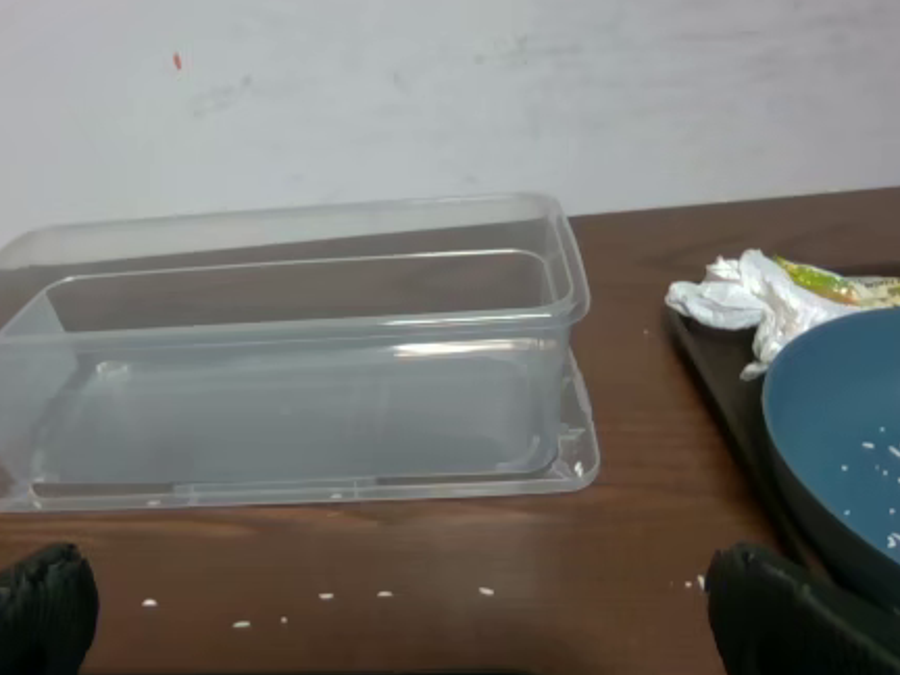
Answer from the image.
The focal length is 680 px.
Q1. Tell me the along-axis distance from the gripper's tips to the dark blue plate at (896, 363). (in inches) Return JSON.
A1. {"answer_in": 8.9}

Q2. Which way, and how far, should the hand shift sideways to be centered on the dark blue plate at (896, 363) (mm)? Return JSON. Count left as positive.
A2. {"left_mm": -249}

